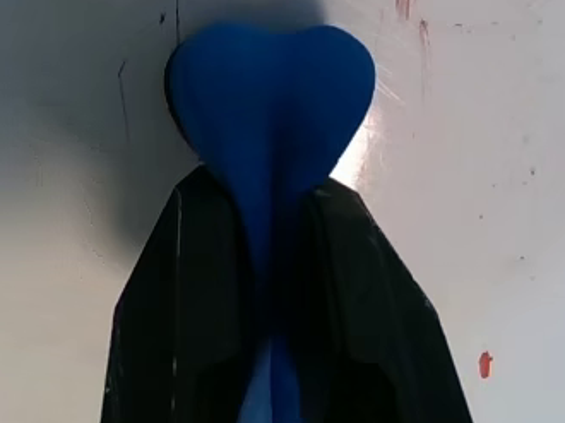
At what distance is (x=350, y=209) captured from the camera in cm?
10.5

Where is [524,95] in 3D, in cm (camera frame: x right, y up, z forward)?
(5.2, 2.5, 15.0)

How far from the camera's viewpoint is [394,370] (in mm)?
82

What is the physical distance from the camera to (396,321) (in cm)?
8.8

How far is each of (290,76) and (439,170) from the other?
56 millimetres

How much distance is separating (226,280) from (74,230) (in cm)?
5.4

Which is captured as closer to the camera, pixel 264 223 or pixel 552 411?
pixel 264 223

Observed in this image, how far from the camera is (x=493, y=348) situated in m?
0.186

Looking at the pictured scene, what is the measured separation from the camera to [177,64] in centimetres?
10.8

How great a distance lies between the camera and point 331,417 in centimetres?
8.9

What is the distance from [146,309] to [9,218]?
0.054 m

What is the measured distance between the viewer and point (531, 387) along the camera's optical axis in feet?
0.654

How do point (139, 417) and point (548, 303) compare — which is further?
point (548, 303)

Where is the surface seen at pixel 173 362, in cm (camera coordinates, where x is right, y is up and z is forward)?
(-1.3, -1.8, 8.0)

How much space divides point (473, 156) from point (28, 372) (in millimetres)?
108

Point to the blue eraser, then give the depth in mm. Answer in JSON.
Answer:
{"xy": [271, 101], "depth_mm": 109}

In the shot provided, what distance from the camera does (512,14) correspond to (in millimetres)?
140

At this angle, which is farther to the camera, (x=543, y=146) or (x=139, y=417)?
(x=543, y=146)
